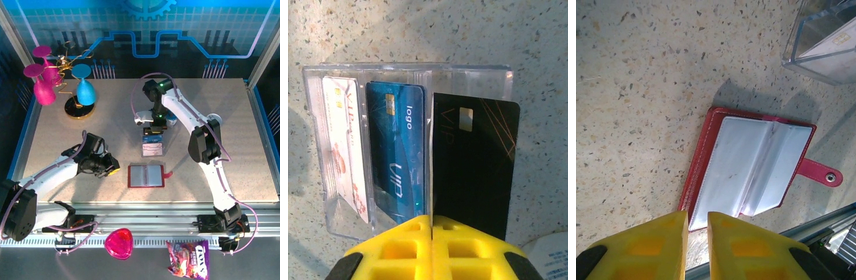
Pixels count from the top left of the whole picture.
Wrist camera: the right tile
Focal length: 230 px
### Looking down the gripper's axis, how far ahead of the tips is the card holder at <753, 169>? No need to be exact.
about 0.10 metres

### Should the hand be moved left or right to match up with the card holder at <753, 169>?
right

